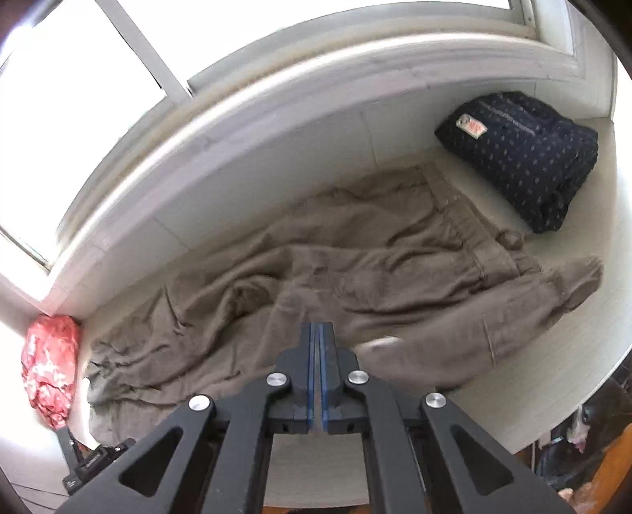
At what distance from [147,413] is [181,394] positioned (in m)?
0.099

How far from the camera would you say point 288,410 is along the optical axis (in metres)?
0.065

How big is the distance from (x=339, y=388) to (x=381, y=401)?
0.048 feet

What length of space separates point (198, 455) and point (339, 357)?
63mm

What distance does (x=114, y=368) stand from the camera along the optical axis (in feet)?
0.972

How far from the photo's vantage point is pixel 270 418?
0.061 meters

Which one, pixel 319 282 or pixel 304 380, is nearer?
pixel 304 380

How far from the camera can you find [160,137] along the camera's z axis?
33.1 centimetres

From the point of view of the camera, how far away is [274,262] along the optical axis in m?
0.257

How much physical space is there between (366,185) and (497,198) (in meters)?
0.168

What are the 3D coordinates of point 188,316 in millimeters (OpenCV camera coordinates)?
(-162, 75, 277)

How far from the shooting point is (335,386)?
0.232 ft

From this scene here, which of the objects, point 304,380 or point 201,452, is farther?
point 304,380

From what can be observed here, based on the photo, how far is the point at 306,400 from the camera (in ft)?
0.228

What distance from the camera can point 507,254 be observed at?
183mm

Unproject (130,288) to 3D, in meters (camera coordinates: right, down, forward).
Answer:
(-0.384, 0.062, 0.402)

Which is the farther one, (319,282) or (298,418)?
(319,282)
